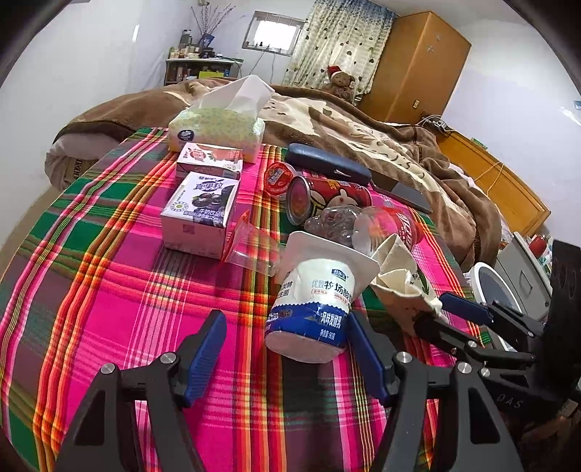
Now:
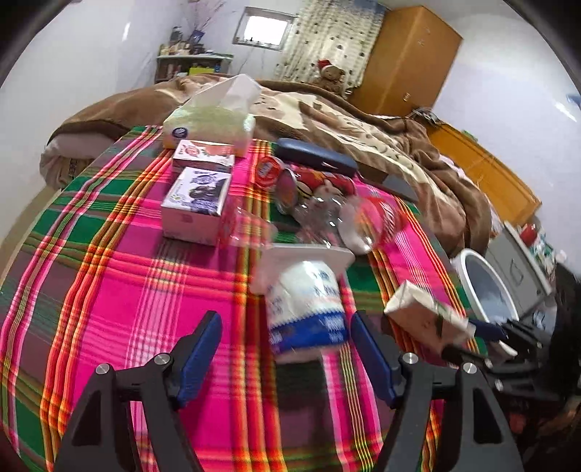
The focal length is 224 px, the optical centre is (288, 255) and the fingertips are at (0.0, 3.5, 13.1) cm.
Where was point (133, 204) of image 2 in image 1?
[134, 210]
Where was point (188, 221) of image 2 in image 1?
[190, 232]
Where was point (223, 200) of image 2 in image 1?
[230, 209]
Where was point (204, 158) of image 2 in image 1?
[210, 163]
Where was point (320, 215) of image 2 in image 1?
[334, 227]
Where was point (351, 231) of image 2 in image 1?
[366, 245]
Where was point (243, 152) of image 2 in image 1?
[252, 157]
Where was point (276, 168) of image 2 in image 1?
[287, 175]
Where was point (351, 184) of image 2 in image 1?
[367, 194]
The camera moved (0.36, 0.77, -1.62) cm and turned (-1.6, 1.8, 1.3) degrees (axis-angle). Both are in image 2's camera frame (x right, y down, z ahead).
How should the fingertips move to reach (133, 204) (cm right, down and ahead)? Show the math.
Match in image 1: (134, 210)
Lens distortion: too large to triangulate
Estimated depth ≈ 18.8 cm
Right of the camera ≈ -16.0 cm
Down from the camera ≈ -5.3 cm
Offset = (right, down, depth) - fingertips = (-16.0, -5.3, 18.8) - (0.0, 3.5, 13.1) = (-16.0, -8.8, 5.7) cm
Between the fingers? no
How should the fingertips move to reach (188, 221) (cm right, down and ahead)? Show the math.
Match in image 1: (190, 232)
Lens distortion: small
With the camera's turn undone = (190, 232) rotated by (1.6, -1.8, -1.3) degrees = (181, 228)
Disparity in x = 181 - 188 = -7 px, too small to triangulate
Estimated depth ≈ 16.4 cm
Right of the camera ≈ -7.9 cm
Down from the camera ≈ -2.7 cm
Offset = (right, down, depth) - fingertips = (-7.9, -2.7, 16.4) - (0.0, 3.5, 13.1) = (-7.9, -6.2, 3.3) cm
Between the fingers? no
